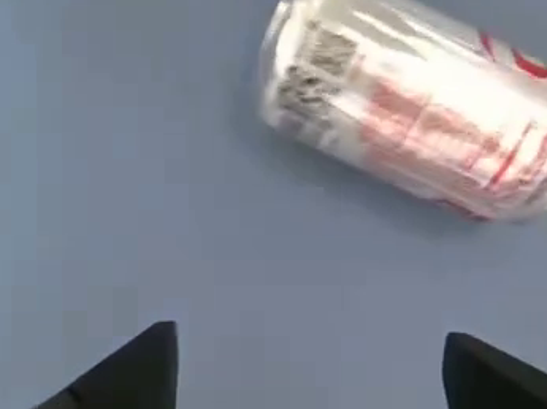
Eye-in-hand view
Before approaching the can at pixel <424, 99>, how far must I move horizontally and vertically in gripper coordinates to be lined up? Right: 43 mm; up: 49 mm
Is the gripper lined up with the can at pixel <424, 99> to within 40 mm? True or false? False
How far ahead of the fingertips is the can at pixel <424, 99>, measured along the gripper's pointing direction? 93 mm
